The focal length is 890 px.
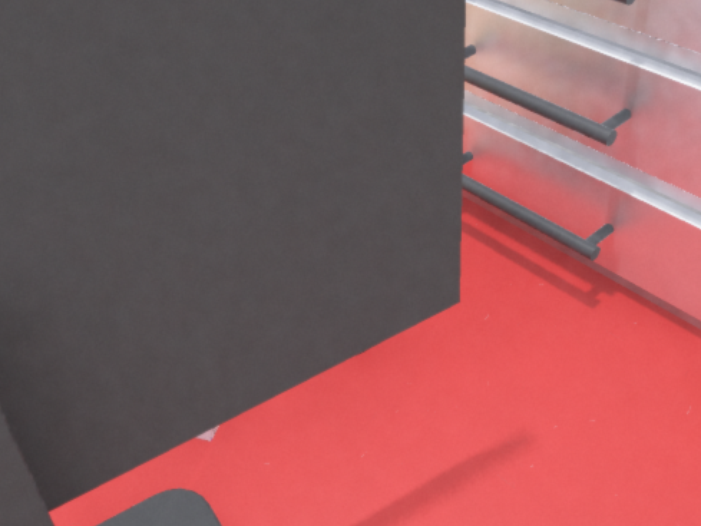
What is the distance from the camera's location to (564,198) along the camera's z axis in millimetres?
673

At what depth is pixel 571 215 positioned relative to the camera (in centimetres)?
67.6

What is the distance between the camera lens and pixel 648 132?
583mm

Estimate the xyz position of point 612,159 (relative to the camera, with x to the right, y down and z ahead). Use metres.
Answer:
(0.185, -0.073, 0.634)

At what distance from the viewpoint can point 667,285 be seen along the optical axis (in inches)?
25.14

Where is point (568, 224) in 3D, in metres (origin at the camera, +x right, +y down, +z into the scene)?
(0.165, -0.030, 0.683)

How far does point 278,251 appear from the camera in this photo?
0.380 metres

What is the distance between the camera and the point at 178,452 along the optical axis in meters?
0.597

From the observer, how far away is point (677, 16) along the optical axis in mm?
524

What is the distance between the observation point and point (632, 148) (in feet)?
1.966

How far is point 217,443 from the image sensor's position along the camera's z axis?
0.600m
